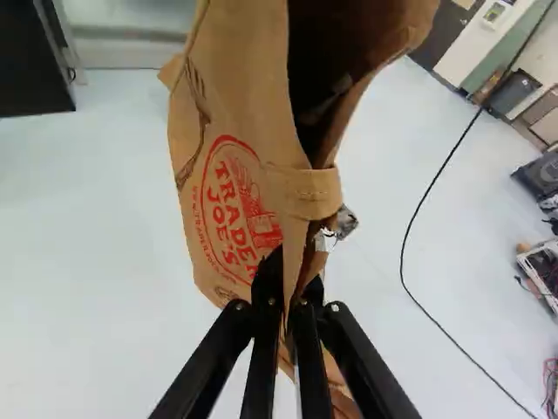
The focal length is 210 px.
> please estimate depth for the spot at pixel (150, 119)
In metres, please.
The camera sees the spot at pixel (150, 119) at a depth of 1.389 metres.
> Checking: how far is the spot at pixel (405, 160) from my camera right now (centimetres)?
From the viewpoint of this photo, the spot at pixel (405, 160) is 215.3 centimetres away.
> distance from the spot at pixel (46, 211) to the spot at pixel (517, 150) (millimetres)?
A string stretched from the spot at pixel (46, 211) to the spot at pixel (517, 150) would measure 6313 millimetres.
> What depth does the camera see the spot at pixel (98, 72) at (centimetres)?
From the lens, the spot at pixel (98, 72) is about 149.2 centimetres away.
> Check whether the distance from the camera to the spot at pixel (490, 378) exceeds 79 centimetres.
Yes.
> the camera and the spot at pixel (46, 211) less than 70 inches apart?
Yes.
